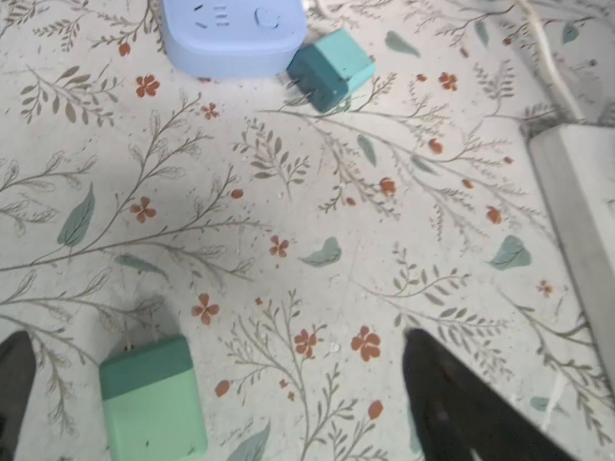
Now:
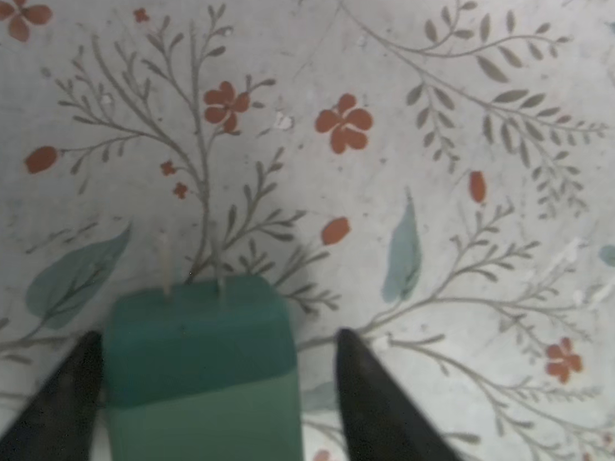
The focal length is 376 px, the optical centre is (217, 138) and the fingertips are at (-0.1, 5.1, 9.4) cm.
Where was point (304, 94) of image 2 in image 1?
[342, 330]
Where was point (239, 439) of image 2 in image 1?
out of view
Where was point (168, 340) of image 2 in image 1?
out of view
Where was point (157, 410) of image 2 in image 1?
out of view
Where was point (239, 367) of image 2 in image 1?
out of view
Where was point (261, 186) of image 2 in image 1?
[331, 387]
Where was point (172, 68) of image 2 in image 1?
[277, 326]
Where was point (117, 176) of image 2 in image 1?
[259, 392]
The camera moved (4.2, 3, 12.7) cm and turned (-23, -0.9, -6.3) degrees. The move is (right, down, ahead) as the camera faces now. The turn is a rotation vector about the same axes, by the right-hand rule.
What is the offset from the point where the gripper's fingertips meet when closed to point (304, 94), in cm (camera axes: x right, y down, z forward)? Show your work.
In image 1: (342, 330)
Lens distortion: small, but non-square pixels can throw off triangulation
Estimated depth ≈ 10.9 cm
Right of the camera = (x - centre x) × depth / focal length = (304 - 217) × 10.9 / 376 = 2.5 cm
Down from the camera = (y - centre y) × depth / focal length = (94 - 138) × 10.9 / 376 = -1.3 cm
Offset = (right, down, depth) - fingertips = (2.5, -1.3, 10.9) - (-0.1, 5.1, 9.4) = (2.6, -6.4, 1.5) cm
Between the fingers? no
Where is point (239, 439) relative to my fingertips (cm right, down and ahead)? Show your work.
In image 1: out of view, so can't triangulate
Estimated depth ≈ 7.8 cm
Right of the camera ≈ 0.4 cm
Down from the camera ≈ 5.8 cm
Offset = (right, down, depth) - fingertips = (0.4, 5.8, 7.8) - (-0.1, 5.1, 9.4) = (0.5, 0.7, -1.6) cm
Between the fingers? yes
